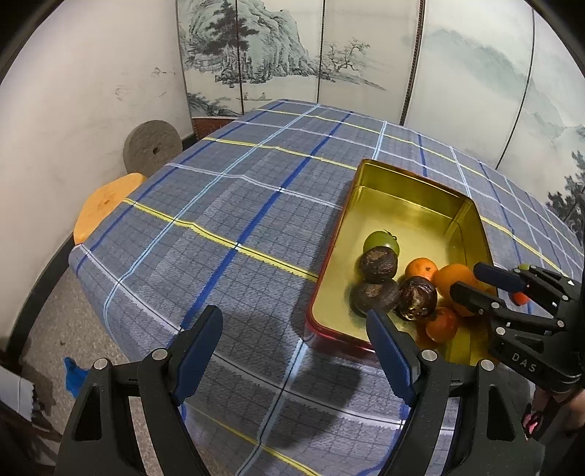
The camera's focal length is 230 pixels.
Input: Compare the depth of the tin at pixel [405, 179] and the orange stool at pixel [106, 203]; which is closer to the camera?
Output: the tin
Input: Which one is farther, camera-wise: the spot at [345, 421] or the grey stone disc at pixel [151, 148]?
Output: the grey stone disc at pixel [151, 148]
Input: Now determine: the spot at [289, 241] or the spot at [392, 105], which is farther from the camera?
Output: the spot at [392, 105]
